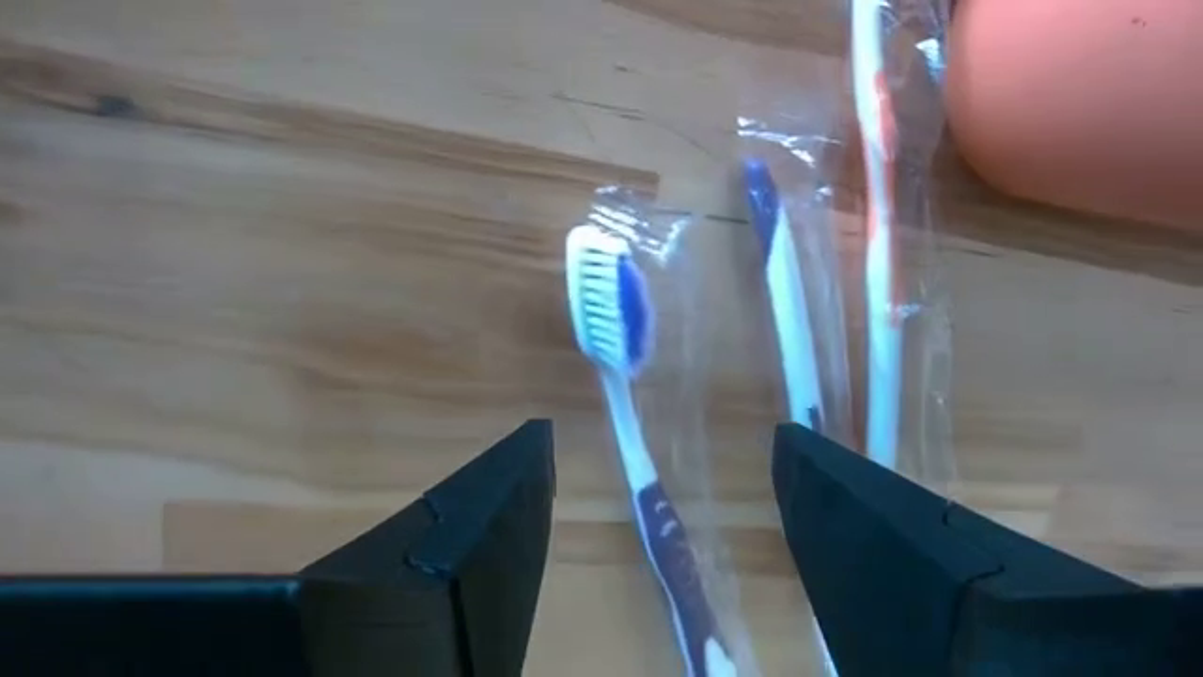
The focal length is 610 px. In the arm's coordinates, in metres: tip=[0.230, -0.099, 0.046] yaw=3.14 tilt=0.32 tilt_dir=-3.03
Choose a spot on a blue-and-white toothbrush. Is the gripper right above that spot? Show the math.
Blue-and-white toothbrush: at (608, 288)
Going straight down, the gripper lands at: (596, 376)
Gap right in the picture ~ 0.001 m
Gap up in the picture ~ 0.022 m
Picture right, in the arm's axes = (cos(yaw), sin(yaw)) = (cos(3.14), sin(3.14)) = (-1.000, 0.002)
Picture up, in the arm's axes = (-sin(yaw), cos(yaw)) = (-0.002, -1.000)
Move = gap right * picture right + gap up * picture up = 0.001 * (-1.000, 0.002) + 0.022 * (-0.002, -1.000) = (-0.001, -0.022) m
New position = tip + move = (0.230, -0.099) + (-0.001, -0.022) = (0.229, -0.121) m
Distance to move = sqrt((-0.001)**2 + (-0.022)**2) = 0.022 m
Lined up (within 0.02 m)? 0.022 >= 0.02, so no
